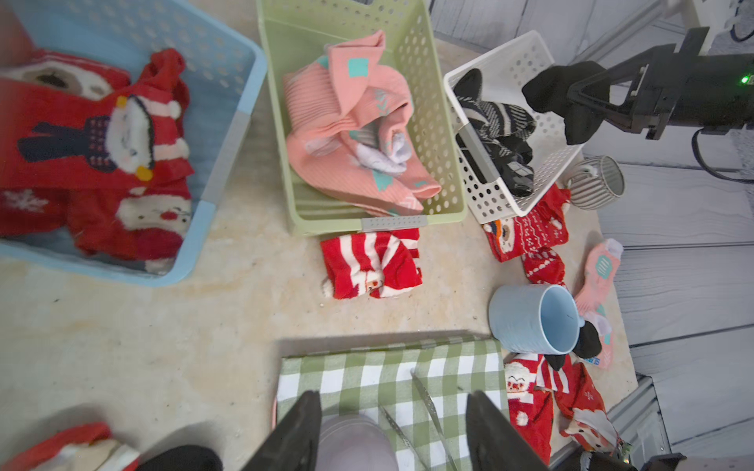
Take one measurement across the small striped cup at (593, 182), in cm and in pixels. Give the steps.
Physical size ≈ 9.7 cm
Edges: (583, 160), (604, 205)
Apparent size = √((604 − 583)² + (205 − 160)²) = 50 px
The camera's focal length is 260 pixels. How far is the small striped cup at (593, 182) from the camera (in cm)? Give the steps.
Distance from the camera = focal length × physical size / apparent size = 260 × 9.7 / 50 = 50.4 cm
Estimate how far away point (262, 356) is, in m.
0.270
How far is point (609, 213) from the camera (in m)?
0.641
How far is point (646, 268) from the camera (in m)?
0.600
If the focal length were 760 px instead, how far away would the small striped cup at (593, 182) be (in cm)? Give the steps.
Distance from the camera = focal length × physical size / apparent size = 760 × 9.7 / 50 = 147.4 cm
